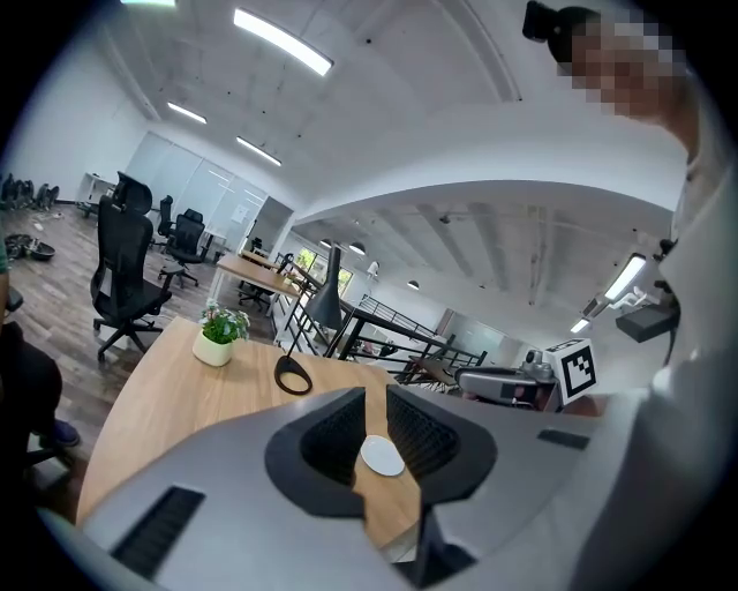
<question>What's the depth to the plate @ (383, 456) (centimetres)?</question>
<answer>That's 44.0cm.</answer>
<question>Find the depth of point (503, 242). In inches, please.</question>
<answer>It's roughly 117.2in from the lens.</answer>
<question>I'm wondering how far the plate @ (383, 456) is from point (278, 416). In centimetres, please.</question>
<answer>About 59.5cm apart.</answer>
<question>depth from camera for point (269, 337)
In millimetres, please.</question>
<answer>The depth is 2159mm.</answer>
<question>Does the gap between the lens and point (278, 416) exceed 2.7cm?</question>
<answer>yes</answer>
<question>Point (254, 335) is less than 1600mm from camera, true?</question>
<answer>no</answer>
